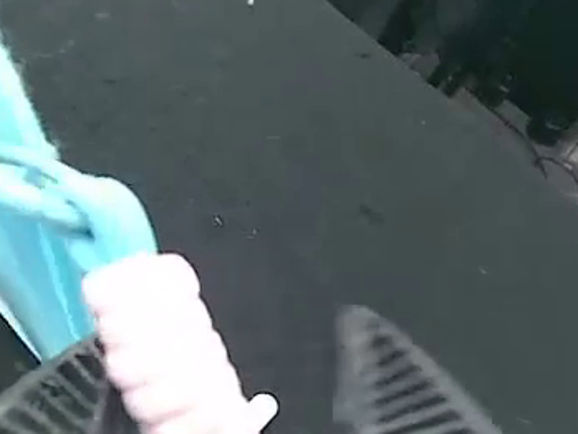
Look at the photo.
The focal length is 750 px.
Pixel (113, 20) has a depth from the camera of 413 millimeters.
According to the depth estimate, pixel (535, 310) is 406 millimeters from the camera.
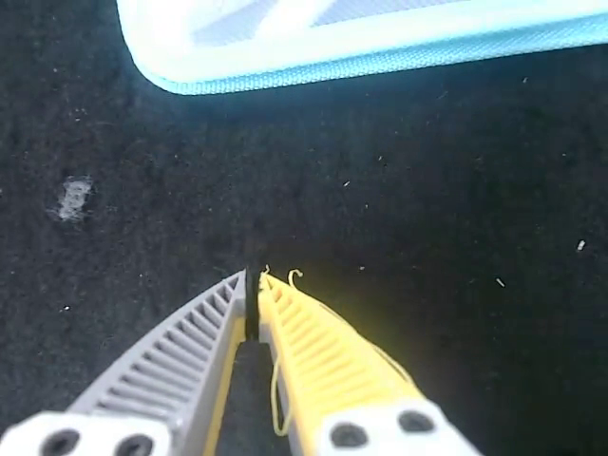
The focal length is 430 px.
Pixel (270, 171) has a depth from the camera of 149 millimeters.
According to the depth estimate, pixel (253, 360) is 141 millimeters from the camera.
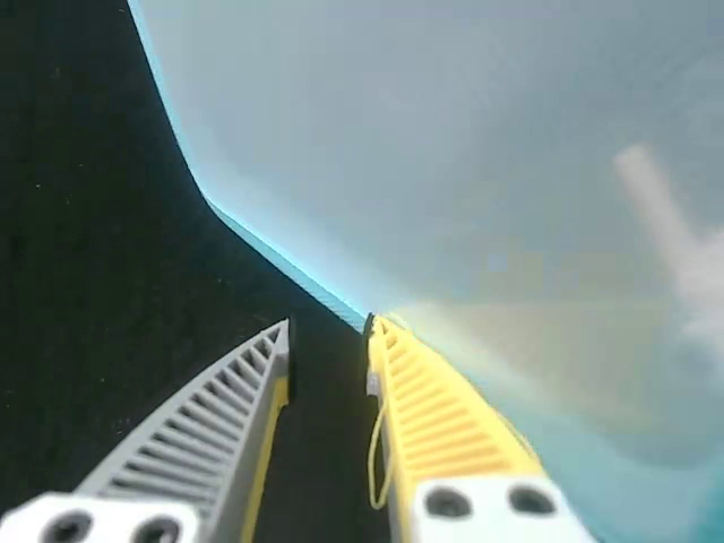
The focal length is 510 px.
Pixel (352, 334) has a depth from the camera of 188 millimeters.
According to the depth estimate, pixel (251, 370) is 111 millimeters from the camera.
